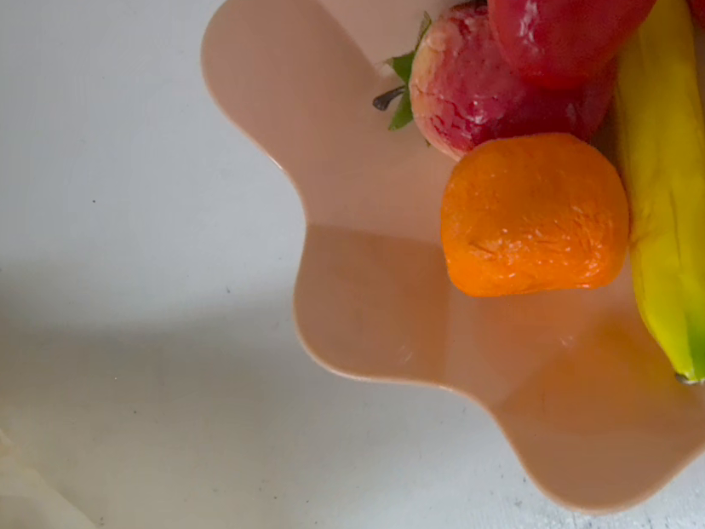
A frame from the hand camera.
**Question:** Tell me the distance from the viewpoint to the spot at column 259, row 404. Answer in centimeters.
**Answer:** About 31.6 cm.

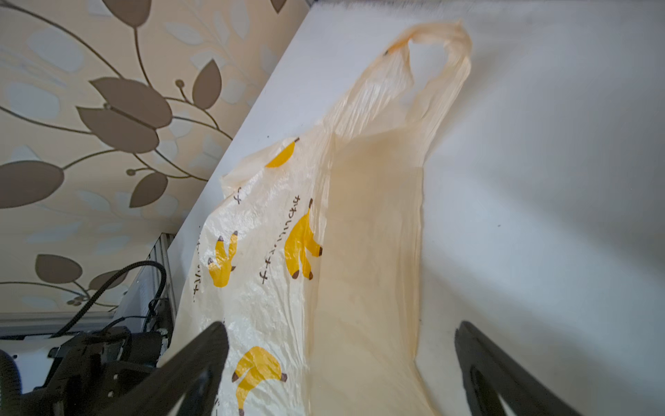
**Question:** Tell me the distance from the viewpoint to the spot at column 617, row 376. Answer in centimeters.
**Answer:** About 15.1 cm.

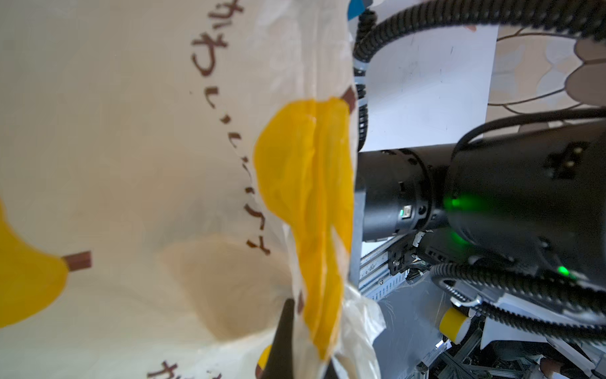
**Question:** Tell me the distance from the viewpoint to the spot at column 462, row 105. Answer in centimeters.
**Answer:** About 48.5 cm.

